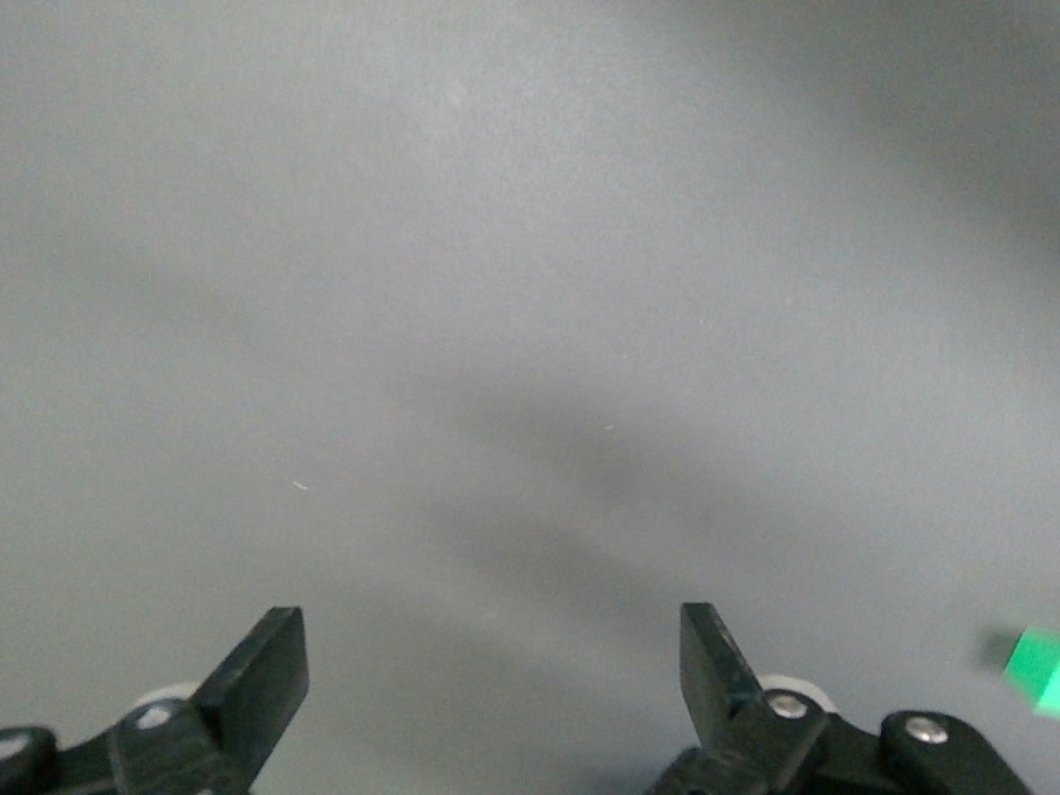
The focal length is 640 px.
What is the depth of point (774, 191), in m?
0.380
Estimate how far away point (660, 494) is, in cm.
42.9
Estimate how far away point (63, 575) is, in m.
0.449
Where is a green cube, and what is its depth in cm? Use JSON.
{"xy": [1032, 669], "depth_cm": 44.5}
